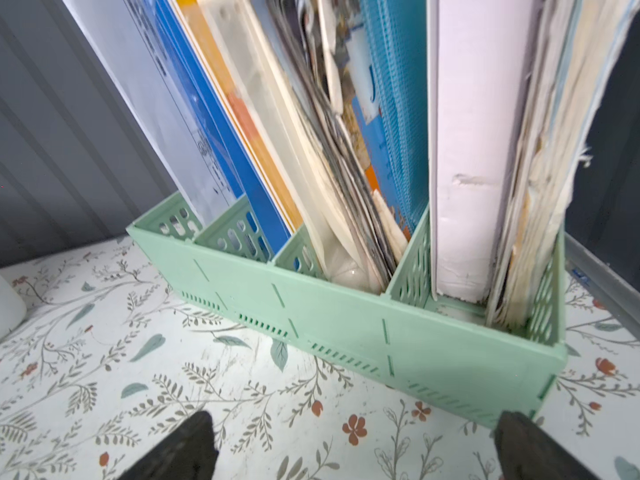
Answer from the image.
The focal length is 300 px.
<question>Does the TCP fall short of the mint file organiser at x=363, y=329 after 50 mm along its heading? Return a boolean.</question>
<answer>true</answer>
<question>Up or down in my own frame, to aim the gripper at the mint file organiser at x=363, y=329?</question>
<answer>down</answer>
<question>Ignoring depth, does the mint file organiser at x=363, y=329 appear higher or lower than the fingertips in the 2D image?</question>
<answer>higher</answer>
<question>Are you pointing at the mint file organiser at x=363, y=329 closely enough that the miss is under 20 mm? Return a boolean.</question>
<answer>false</answer>
